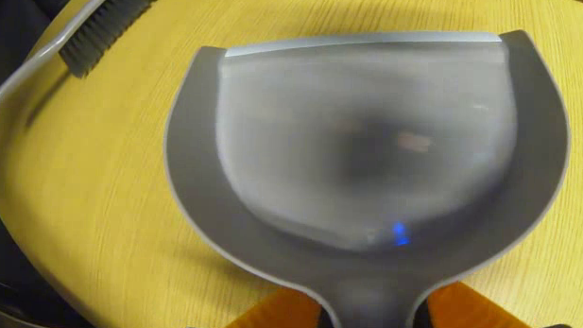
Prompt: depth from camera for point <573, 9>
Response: 138 mm.

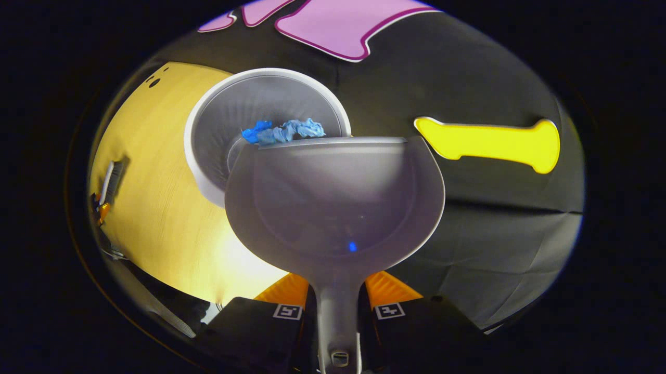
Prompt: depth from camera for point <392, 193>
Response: 166 mm.

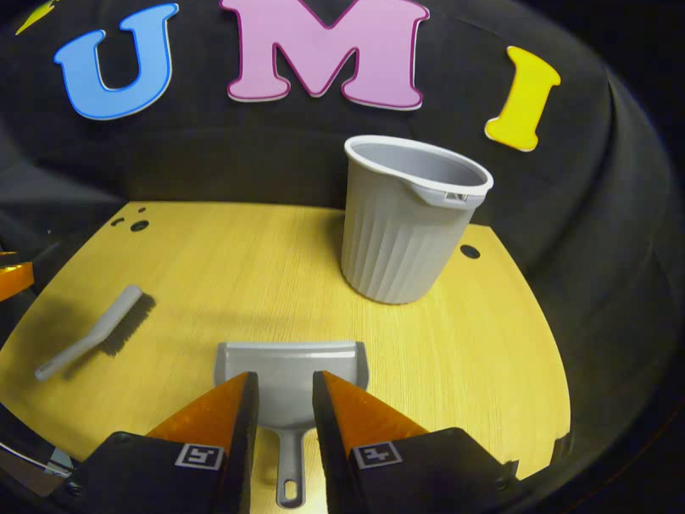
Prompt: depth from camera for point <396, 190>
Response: 304 mm.

